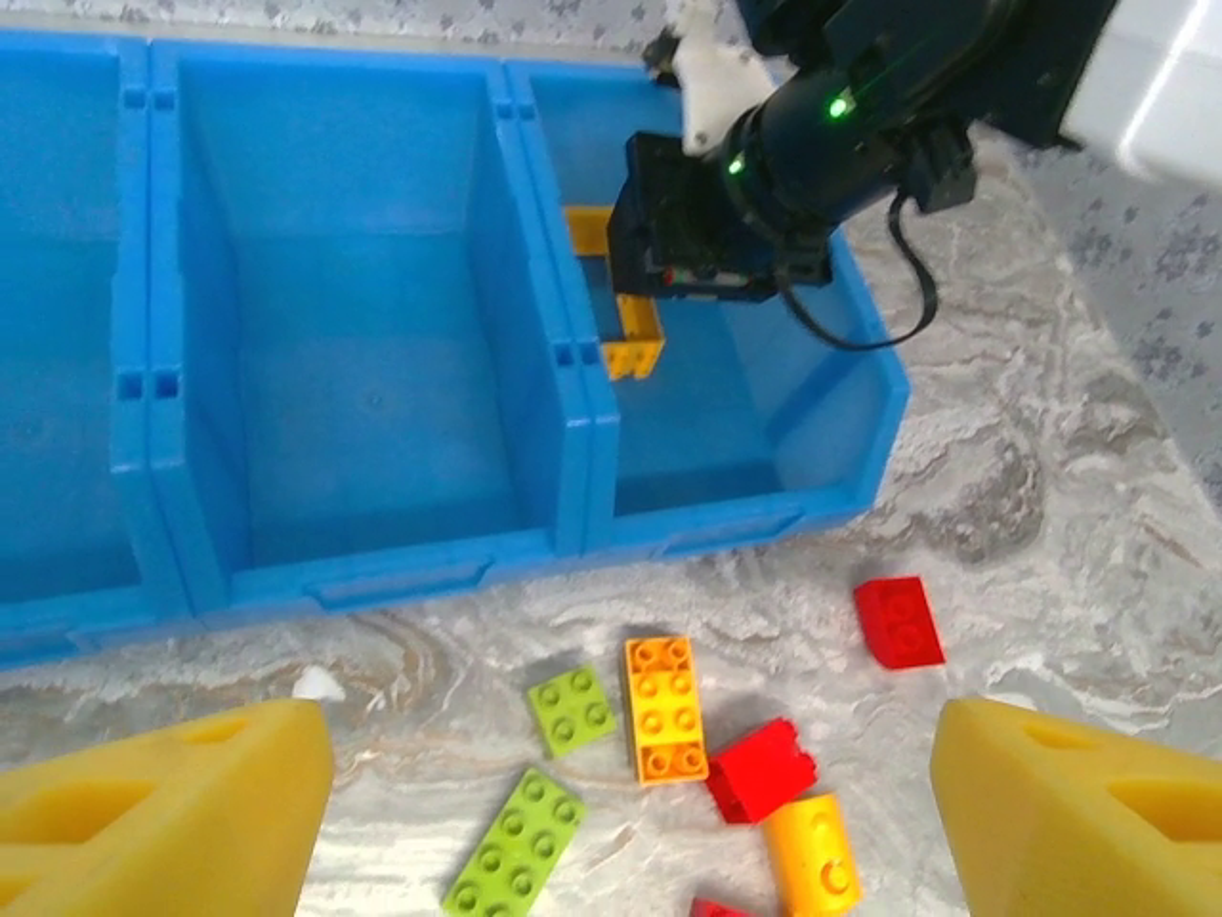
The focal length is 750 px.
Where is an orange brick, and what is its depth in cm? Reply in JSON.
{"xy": [665, 707], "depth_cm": 34.2}
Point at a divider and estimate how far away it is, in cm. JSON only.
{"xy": [573, 363], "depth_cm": 29.8}
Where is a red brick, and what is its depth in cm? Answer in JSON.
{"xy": [764, 765], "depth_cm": 33.0}
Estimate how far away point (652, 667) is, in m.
0.352
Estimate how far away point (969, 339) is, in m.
0.525
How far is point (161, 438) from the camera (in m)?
0.245
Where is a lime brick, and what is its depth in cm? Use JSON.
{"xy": [573, 707], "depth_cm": 33.3}
